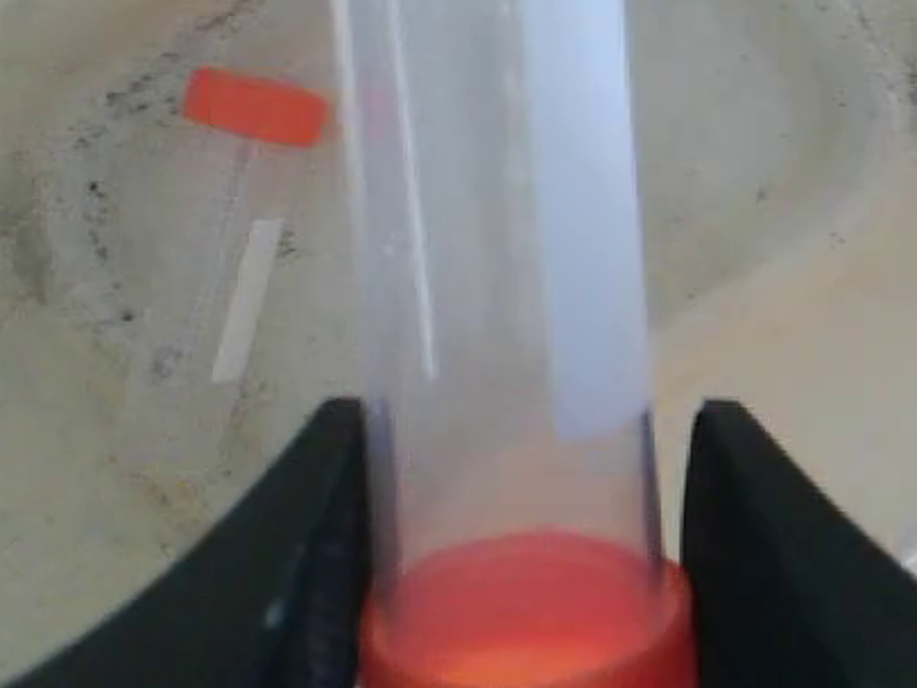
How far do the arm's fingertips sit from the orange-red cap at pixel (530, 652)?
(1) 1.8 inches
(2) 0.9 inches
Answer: (2) 0.9 inches
